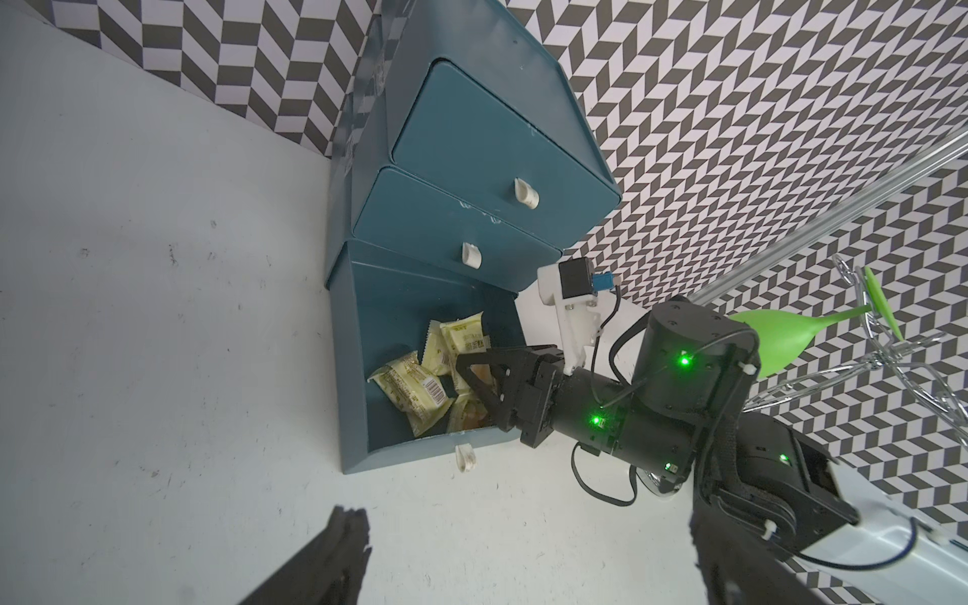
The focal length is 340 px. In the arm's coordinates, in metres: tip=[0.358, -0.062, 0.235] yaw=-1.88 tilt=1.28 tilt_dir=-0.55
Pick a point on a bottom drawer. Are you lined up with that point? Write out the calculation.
Bottom drawer: at (401, 303)
Going straight down, the gripper lands at: (299, 586)
Gap right in the image ≈ 0.014 m
Gap up in the image ≈ 0.244 m
Image right, in the arm's axes = (cos(yaw), sin(yaw)) = (cos(-1.88), sin(-1.88)) = (-0.304, -0.953)
Image up, in the arm's axes = (-sin(yaw), cos(yaw)) = (0.953, -0.304)
Move = gap right × image right + gap up × image up = 0.014 × (-0.304, -0.953) + 0.244 × (0.953, -0.304) = (0.228, -0.088) m
Goal = tip + move = (0.358, -0.062) + (0.228, -0.088) = (0.586, -0.150) m
Length of the move = √(0.228² + (-0.088)²) = 0.244 m
Lined up (within 0.02 m)? 0.244 ≥ 0.02, so no
